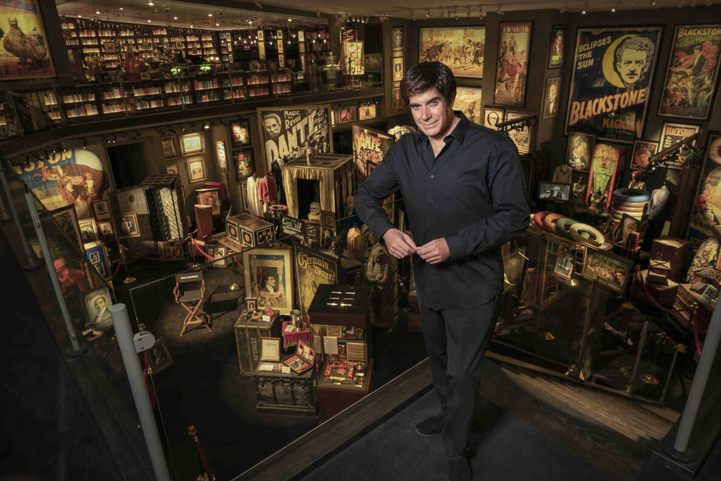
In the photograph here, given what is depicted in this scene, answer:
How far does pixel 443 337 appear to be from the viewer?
6.25 ft

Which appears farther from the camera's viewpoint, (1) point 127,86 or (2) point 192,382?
(1) point 127,86

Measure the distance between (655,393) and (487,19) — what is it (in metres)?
9.84

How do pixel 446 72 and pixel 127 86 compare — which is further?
pixel 127 86

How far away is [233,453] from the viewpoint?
4.48 meters

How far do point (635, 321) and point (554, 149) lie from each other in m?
6.91

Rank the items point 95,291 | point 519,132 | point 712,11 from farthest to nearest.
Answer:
point 519,132 → point 712,11 → point 95,291

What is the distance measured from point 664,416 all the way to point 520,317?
1.98 meters

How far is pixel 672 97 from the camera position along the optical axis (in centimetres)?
934

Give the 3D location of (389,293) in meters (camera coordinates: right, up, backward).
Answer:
(0.38, -0.71, -6.06)

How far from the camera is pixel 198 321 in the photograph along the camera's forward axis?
633cm

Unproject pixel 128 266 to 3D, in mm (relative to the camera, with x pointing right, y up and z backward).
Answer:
(-4942, -544, -9561)

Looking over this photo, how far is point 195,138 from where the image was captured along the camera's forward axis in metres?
11.2

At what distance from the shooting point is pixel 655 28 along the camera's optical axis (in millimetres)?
9322

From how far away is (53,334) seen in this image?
7.83ft

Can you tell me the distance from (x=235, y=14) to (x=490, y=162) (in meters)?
13.5

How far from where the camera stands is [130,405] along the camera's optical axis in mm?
1746

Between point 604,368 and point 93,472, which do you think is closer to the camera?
point 93,472

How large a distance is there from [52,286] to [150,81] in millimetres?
8448

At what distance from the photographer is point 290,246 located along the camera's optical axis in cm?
470

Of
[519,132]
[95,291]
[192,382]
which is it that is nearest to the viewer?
[95,291]

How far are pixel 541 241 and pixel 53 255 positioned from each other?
3.49 meters

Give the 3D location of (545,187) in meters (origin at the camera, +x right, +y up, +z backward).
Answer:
(3.19, 0.91, -7.74)
